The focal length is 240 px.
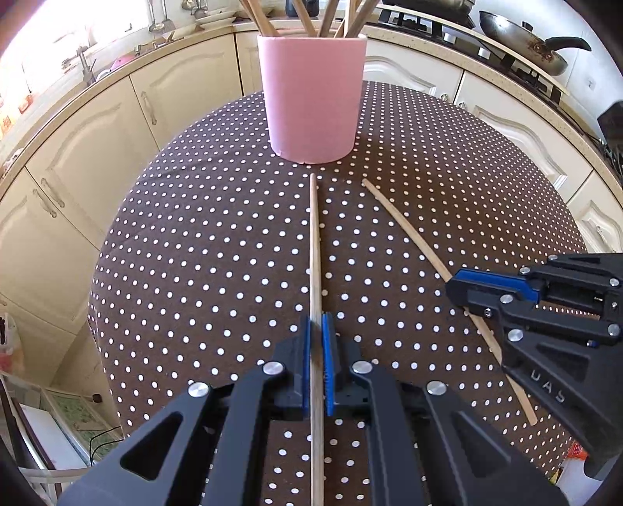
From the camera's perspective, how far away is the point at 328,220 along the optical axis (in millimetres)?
162

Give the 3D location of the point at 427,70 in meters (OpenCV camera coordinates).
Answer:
(0.274, -0.456, 0.390)

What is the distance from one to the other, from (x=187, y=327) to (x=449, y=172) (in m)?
0.254

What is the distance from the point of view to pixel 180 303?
0.131m

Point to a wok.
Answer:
[522, 43]

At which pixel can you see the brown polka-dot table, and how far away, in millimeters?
[203,241], 153 millimeters

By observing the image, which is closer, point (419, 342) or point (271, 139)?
point (419, 342)

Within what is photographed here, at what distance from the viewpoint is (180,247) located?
15.1 centimetres

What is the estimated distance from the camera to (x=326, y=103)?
145 mm

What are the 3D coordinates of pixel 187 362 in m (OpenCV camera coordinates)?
(-0.071, 0.058, 0.114)

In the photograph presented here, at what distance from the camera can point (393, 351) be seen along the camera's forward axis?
0.120 metres

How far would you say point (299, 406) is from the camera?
66 mm

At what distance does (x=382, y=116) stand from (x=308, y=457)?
0.323 metres

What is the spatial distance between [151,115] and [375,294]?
88.3 centimetres

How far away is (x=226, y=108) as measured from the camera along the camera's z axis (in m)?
0.253

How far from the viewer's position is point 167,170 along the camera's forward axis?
0.631 ft

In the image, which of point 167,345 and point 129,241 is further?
point 129,241

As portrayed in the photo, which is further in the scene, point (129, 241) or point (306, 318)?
point (129, 241)

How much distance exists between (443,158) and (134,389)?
0.327 meters

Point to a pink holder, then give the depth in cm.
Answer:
[312,97], 14.0 cm
